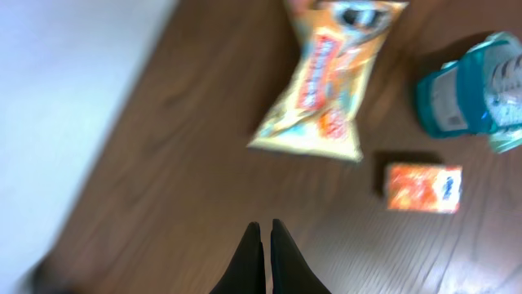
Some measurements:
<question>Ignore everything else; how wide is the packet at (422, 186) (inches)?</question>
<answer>roughly 2 inches</answer>
